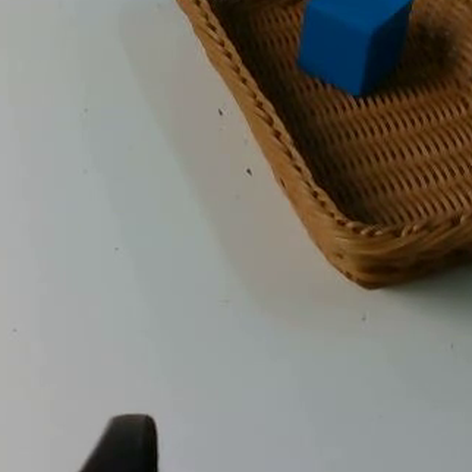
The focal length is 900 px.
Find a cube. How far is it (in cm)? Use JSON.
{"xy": [354, 28], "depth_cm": 54.3}
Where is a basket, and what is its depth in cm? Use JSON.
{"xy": [241, 100], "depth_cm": 51.0}
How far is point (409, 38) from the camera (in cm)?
62.1
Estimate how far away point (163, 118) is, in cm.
57.7
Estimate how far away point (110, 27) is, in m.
0.64
